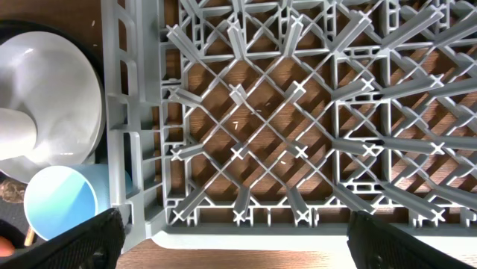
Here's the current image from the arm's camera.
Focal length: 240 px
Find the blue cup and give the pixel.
(60, 205)

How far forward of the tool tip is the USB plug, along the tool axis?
not visible

